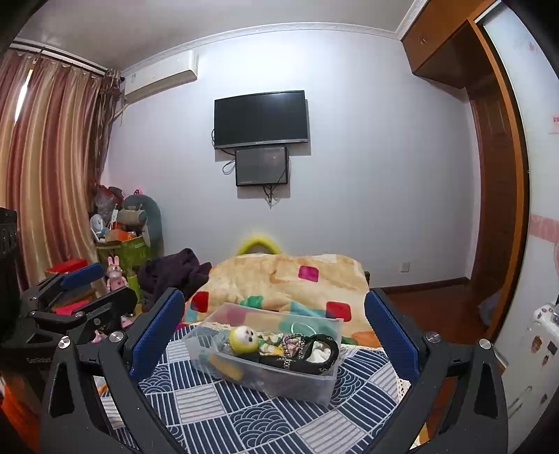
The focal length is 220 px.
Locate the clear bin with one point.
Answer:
(266, 349)

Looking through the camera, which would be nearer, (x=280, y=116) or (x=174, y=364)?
(x=174, y=364)

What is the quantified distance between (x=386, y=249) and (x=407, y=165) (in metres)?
0.714

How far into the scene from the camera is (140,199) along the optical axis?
165.4 cm

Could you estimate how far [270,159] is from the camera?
4.918 ft

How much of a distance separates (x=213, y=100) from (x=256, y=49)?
24.71 inches

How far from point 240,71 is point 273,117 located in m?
0.585

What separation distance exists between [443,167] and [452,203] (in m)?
0.329

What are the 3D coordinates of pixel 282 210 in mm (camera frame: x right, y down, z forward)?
(69, -167, 1638)

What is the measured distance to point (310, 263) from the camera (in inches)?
36.56

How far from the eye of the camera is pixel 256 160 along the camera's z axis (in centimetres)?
151.2

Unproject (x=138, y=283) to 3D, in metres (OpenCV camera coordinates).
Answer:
(-0.716, 0.274, 0.966)

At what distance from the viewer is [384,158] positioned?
145.4 centimetres

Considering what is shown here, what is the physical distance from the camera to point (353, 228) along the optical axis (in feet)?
5.246

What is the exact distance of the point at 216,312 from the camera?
40.7 cm

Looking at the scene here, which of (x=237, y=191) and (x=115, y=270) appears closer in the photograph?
(x=115, y=270)

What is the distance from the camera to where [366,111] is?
1397 mm

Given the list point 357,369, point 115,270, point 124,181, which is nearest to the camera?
point 357,369
